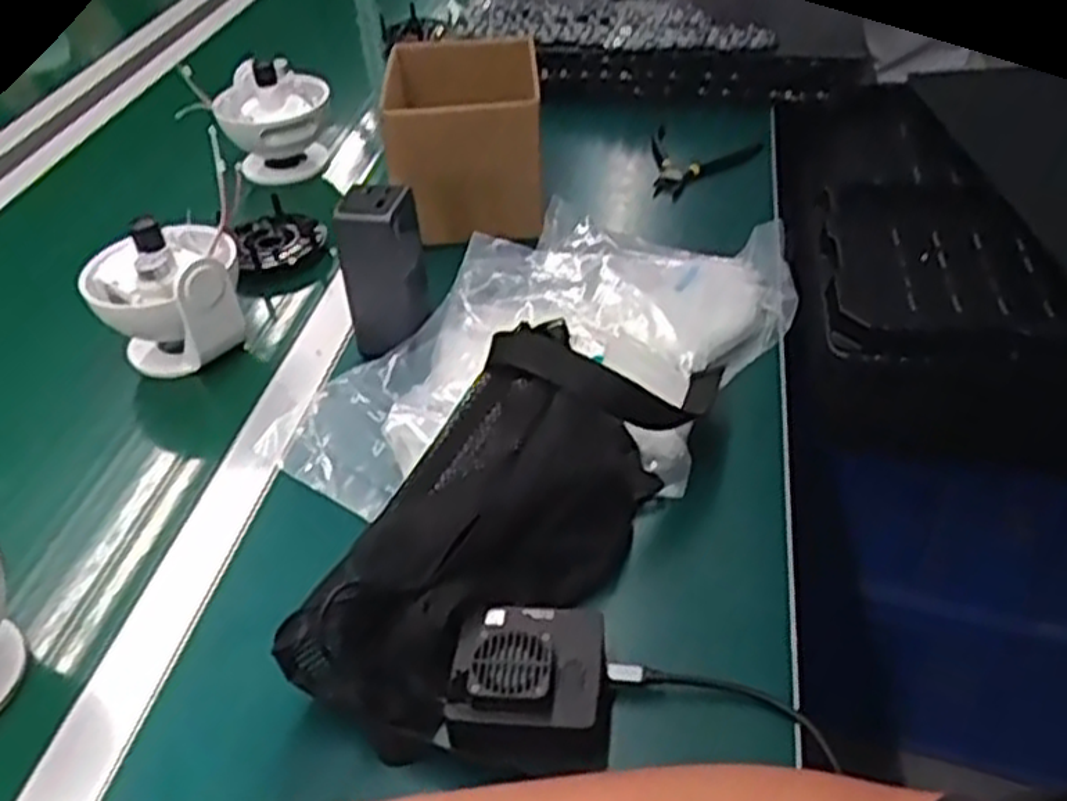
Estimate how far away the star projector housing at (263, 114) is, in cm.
97.5
